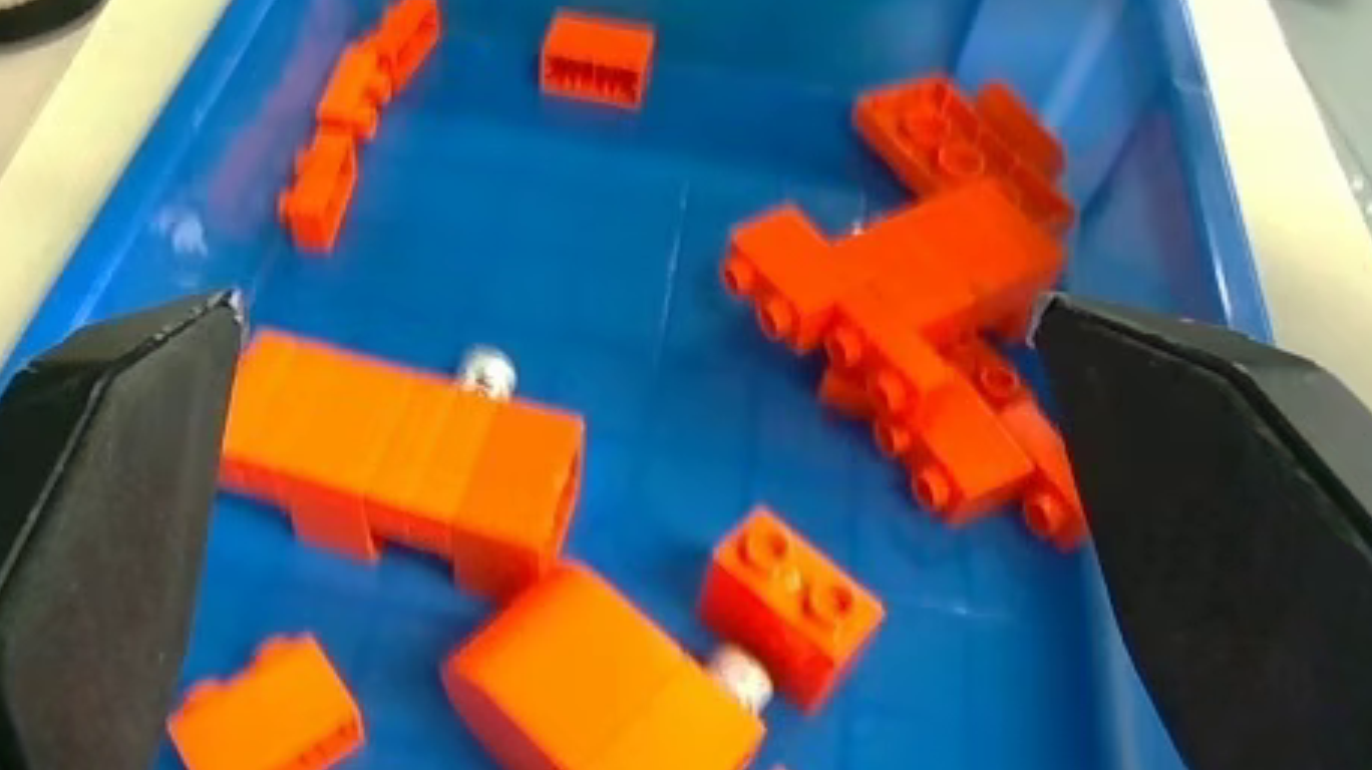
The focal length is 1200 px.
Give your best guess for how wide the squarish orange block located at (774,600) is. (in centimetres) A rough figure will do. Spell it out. Three centimetres.
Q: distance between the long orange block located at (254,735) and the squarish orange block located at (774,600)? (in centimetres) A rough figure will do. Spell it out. Nine centimetres.
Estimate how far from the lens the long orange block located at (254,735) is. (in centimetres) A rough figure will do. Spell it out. Twenty-one centimetres.
